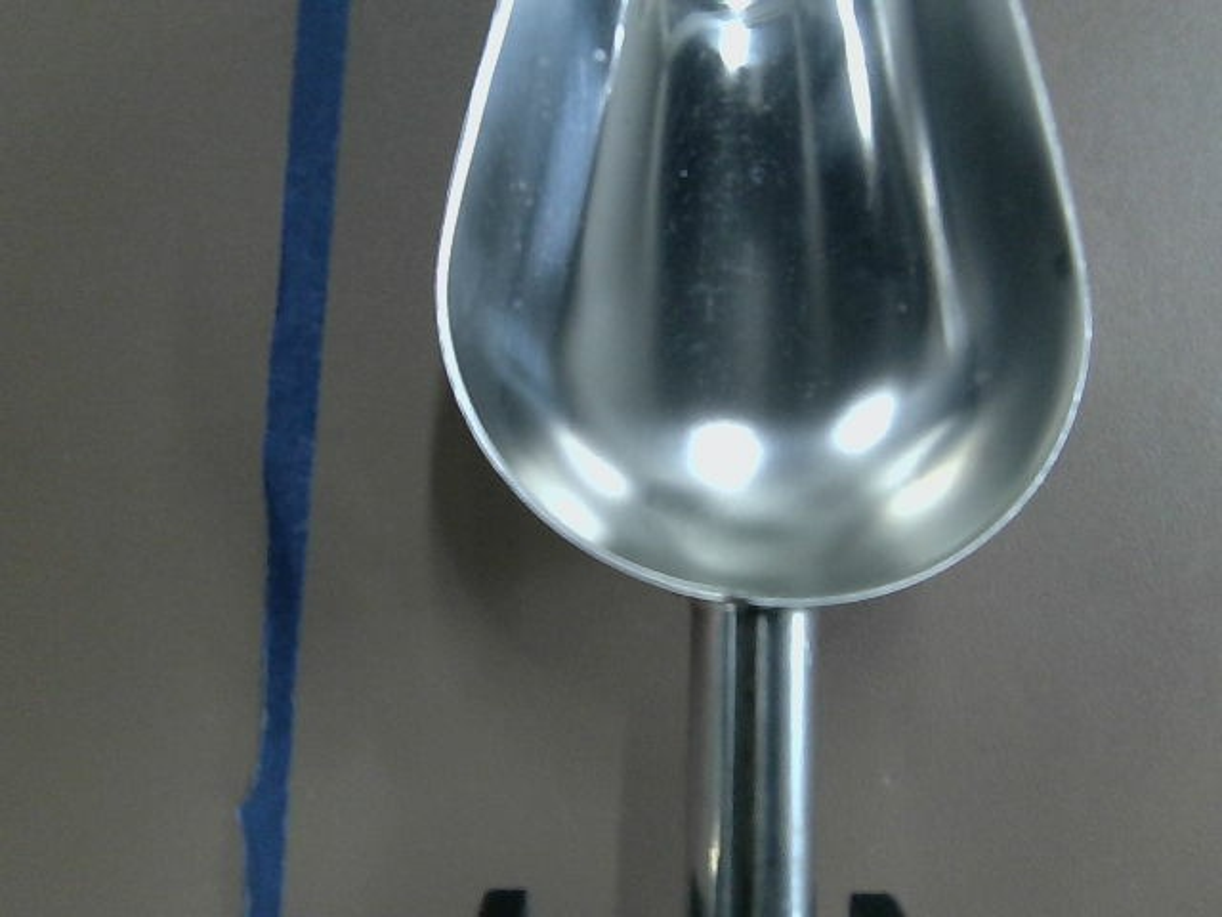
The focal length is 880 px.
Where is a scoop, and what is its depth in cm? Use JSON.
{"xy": [764, 287], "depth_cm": 14.2}
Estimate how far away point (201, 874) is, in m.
0.171
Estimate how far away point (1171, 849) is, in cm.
17.9
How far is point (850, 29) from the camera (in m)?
0.150
